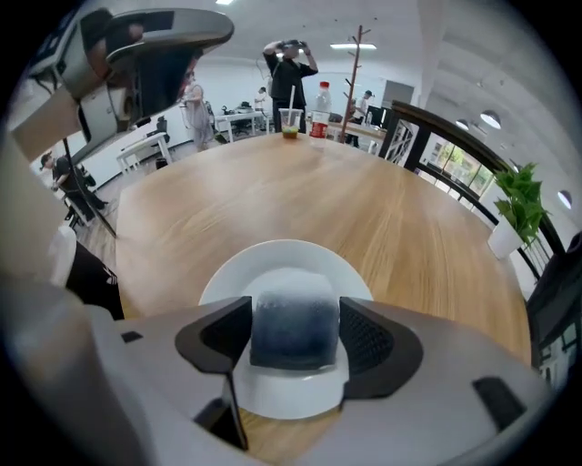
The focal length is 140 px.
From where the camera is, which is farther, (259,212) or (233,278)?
(259,212)

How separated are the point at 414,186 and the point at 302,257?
45.1 cm

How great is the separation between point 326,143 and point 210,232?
57.5 centimetres

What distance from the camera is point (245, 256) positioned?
0.133 meters

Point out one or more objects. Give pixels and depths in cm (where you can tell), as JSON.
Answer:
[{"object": "white round plate", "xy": [283, 265], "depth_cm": 13.9}, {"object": "small dark blue-grey block", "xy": [293, 330]}, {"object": "red-labelled bottle", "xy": [323, 97]}, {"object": "plastic cup", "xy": [289, 123], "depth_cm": 46.8}]

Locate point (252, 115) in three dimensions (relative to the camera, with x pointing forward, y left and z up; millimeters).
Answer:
(2741, 1007, 2902)

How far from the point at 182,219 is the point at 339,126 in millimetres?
1789

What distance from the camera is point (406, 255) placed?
165mm

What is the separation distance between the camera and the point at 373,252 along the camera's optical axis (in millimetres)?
165

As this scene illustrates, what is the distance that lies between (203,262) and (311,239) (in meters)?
0.130

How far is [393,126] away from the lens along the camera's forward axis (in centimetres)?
45.2

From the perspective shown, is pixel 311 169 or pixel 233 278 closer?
pixel 233 278

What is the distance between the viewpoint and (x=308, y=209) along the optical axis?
0.689 feet

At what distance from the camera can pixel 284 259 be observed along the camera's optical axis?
0.141 meters

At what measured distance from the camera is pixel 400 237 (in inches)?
7.40

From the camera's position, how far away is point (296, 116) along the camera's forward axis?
453 millimetres

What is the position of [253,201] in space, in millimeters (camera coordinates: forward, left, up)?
(213, 64, 49)

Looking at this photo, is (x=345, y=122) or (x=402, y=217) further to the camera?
(x=345, y=122)
